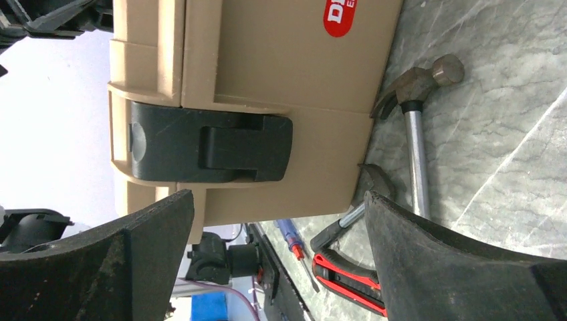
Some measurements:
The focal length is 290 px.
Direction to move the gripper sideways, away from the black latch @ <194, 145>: right.
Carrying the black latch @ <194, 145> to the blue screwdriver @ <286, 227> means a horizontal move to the right in the frame.
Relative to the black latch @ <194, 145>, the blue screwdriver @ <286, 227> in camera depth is farther.
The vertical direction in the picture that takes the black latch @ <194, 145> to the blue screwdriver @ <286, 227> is down.
